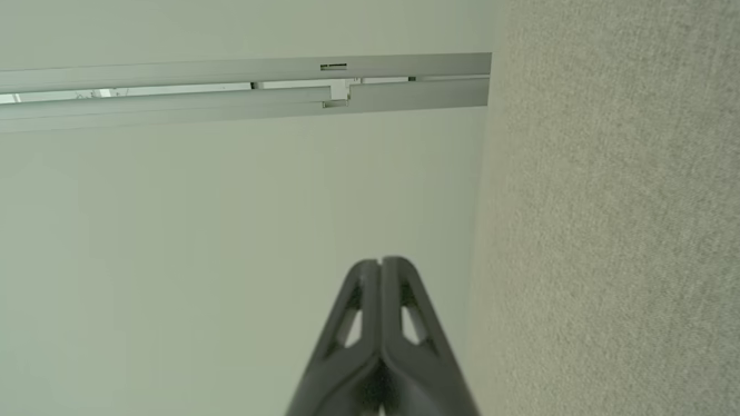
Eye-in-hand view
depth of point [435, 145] I'd say 71.9 centimeters.
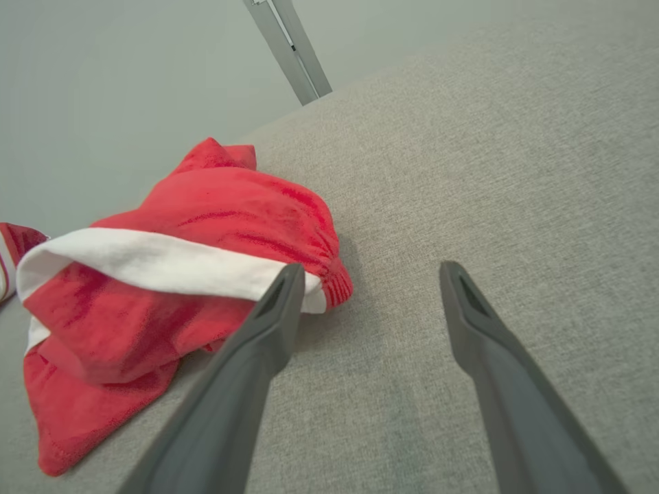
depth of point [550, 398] I'd say 6.1 centimeters.
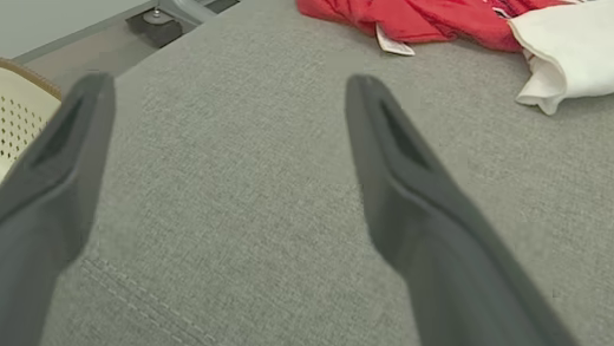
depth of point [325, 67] I'd say 35.6 centimeters.
